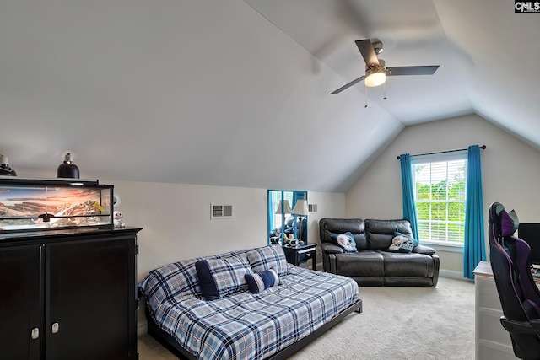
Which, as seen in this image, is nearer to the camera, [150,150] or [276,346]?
[276,346]

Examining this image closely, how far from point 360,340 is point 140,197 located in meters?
2.78

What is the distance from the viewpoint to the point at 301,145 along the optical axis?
13.0 feet

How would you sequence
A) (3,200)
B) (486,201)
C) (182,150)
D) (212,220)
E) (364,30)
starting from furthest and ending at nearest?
1. (486,201)
2. (212,220)
3. (182,150)
4. (364,30)
5. (3,200)

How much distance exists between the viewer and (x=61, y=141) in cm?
223

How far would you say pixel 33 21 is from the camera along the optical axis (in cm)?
155

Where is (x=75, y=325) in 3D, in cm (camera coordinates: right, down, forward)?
(-139, 104, 192)

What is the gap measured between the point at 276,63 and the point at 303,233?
3406mm

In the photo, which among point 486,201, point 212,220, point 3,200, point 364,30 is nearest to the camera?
point 3,200

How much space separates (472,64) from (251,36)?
226 centimetres

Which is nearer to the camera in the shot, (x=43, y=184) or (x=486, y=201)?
(x=43, y=184)

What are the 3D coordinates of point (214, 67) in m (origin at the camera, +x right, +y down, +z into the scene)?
(-0.48, -0.97, 2.32)

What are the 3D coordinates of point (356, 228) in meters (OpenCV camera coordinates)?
(1.68, 0.95, 5.21)

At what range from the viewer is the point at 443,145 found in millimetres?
5070

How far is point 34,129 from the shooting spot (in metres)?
2.06

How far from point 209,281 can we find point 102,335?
1031mm

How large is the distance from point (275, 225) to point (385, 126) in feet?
8.90

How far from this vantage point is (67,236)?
75.0 inches

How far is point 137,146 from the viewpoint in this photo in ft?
8.57

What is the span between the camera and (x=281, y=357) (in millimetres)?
2301

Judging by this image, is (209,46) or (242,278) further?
(242,278)

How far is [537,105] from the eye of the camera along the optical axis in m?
2.61

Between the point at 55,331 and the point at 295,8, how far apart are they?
288cm
